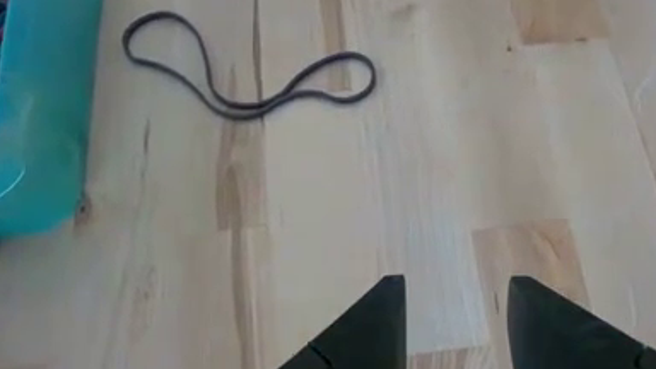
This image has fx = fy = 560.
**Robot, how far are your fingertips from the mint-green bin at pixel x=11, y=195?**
18.8 centimetres

